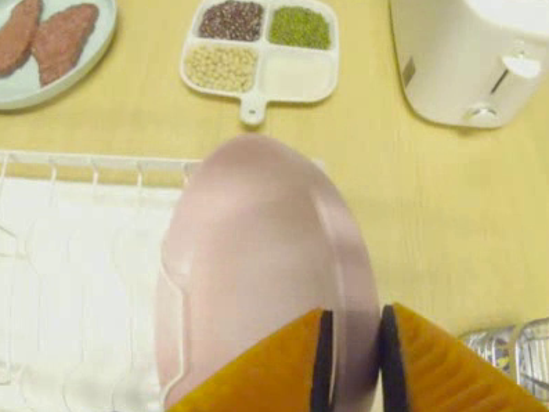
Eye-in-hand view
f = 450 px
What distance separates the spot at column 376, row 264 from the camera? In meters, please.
Roughly 0.382 meters.
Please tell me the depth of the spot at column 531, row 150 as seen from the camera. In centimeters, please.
43.9 centimeters or so.
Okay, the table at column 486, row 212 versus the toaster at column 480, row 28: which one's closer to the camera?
the toaster
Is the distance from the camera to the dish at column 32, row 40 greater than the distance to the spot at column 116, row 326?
yes
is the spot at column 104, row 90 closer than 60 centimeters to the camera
yes
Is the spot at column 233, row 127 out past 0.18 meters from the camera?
yes
